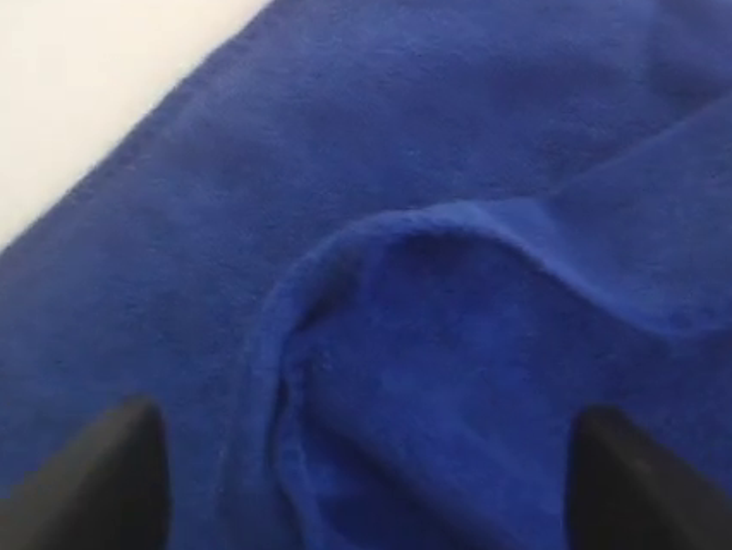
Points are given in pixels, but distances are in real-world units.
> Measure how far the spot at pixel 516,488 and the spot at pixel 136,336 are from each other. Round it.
About 10 cm.
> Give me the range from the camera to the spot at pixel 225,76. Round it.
About 21 cm.
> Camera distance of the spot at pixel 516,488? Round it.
About 17 cm.
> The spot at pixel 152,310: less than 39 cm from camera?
Yes.
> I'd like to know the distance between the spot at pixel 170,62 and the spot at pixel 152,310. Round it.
About 6 cm.
